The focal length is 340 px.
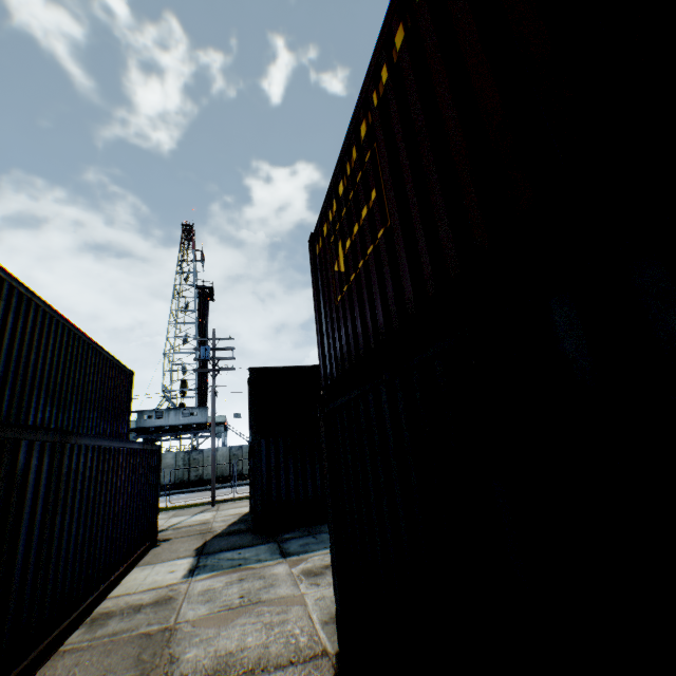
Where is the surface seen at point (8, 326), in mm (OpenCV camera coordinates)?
(-6038, -204, 6203)

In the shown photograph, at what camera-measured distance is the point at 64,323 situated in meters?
8.20

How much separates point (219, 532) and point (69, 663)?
723cm

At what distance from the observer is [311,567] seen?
704 centimetres

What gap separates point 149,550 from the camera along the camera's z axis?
9844mm

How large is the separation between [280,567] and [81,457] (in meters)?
4.51

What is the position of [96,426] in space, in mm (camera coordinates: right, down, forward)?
(-7169, 2620, 10039)

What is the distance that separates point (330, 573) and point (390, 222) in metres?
6.71

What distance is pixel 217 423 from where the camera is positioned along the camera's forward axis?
3881 cm

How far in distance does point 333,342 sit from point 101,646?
213 inches

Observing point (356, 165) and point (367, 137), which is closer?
point (367, 137)

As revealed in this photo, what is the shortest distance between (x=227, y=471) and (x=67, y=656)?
30739 mm

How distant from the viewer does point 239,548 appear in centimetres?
909

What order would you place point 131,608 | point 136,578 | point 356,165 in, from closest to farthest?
1. point 356,165
2. point 131,608
3. point 136,578

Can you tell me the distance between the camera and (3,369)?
6047 mm

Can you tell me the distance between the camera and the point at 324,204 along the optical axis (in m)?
5.24

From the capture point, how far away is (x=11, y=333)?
6.29m

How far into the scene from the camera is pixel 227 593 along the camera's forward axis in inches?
244

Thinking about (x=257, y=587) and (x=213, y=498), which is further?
(x=213, y=498)

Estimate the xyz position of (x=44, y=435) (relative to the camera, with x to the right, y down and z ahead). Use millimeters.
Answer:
(-4028, 1343, 4645)

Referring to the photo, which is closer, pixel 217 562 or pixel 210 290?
pixel 217 562

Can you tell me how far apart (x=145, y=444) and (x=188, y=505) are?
11660 millimetres

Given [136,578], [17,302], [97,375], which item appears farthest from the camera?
[97,375]
